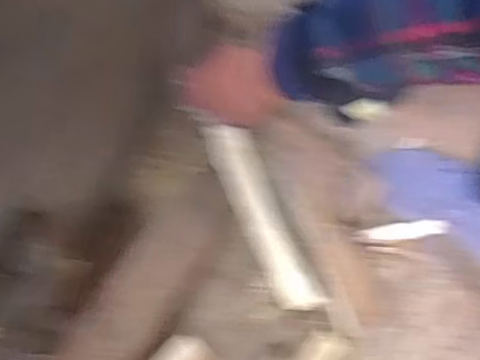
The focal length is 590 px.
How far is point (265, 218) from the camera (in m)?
0.655
